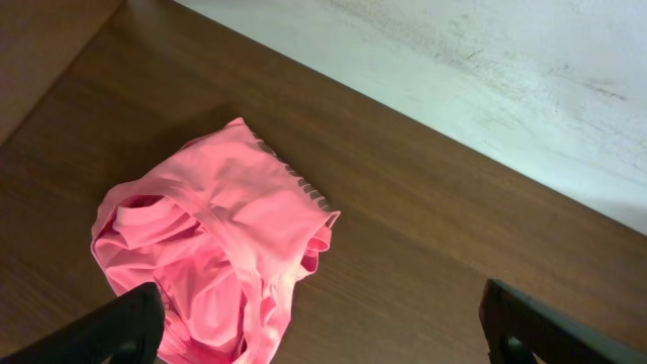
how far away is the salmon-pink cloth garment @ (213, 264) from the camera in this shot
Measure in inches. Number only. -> 12.7
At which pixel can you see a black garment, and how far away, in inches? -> Not in frame.
